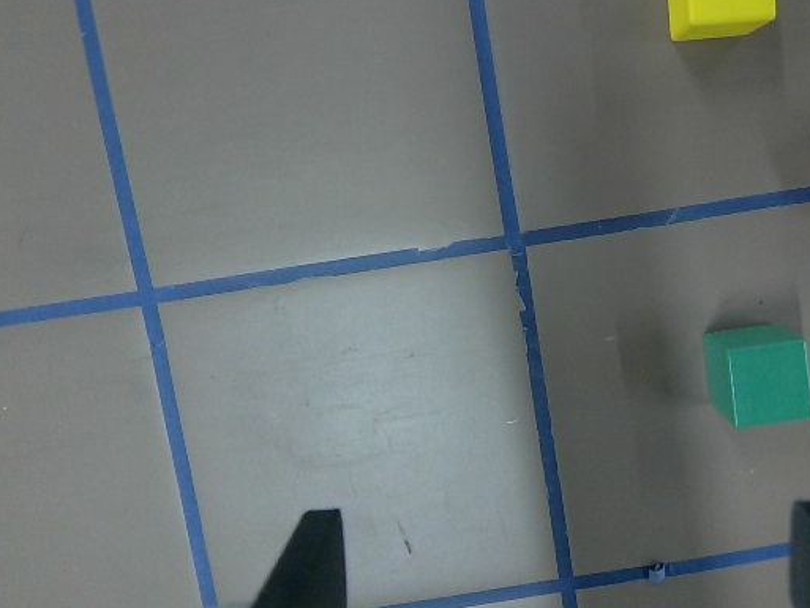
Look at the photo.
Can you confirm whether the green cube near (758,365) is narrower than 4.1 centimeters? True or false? false
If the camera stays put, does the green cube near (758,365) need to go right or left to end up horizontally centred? left
